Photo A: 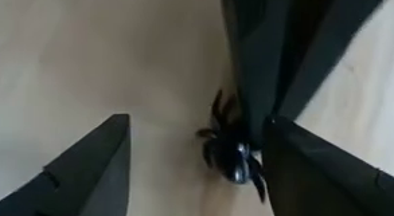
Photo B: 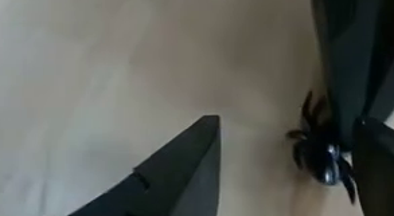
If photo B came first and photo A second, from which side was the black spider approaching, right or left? right
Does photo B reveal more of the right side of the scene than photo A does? no
